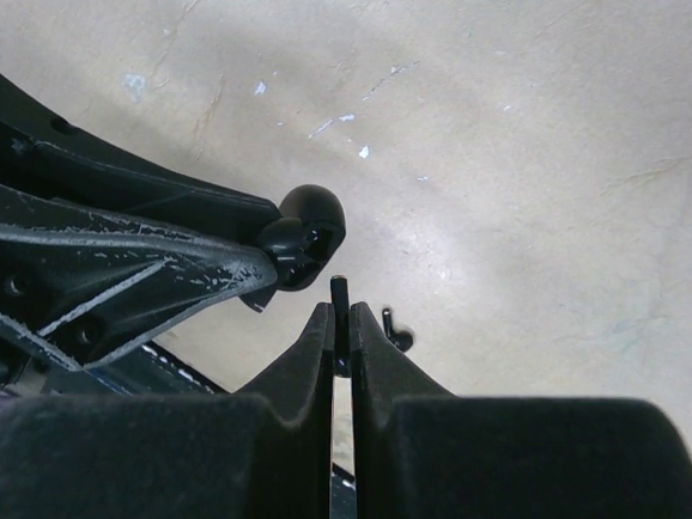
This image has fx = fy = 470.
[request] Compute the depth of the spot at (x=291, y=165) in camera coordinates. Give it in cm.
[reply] roughly 29.0cm
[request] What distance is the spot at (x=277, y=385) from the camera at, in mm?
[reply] roughly 81mm
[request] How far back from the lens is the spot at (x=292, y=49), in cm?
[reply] roughly 26.1cm
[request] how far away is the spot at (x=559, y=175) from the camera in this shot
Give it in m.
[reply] roughly 0.256m
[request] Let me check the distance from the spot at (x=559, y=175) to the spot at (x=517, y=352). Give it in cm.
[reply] roughly 11.9cm
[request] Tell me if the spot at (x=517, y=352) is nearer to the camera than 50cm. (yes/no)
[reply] yes
